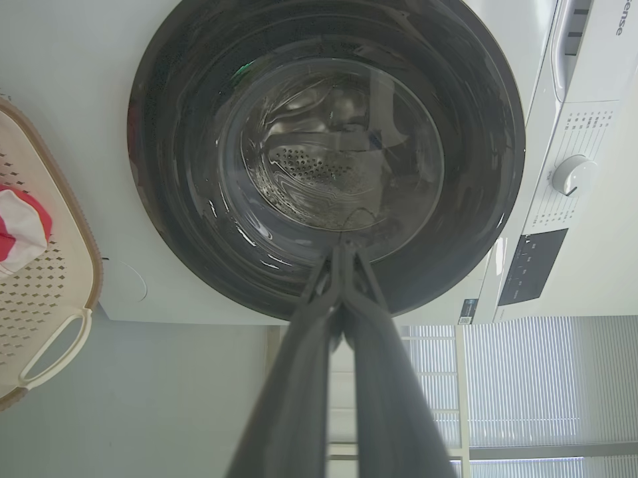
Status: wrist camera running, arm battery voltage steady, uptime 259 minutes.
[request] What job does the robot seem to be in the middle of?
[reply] It seems to be doing laundry at a front-loading washing machine.
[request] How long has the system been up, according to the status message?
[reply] 259 minutes
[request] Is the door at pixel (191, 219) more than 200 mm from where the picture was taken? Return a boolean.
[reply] True
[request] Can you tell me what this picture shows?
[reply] A gripper reaches toward the round dark-rimmed door of a white front-loading washing machine, with a beige basket holding red and white fabric off to one side.
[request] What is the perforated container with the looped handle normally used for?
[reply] Holding or carrying laundry
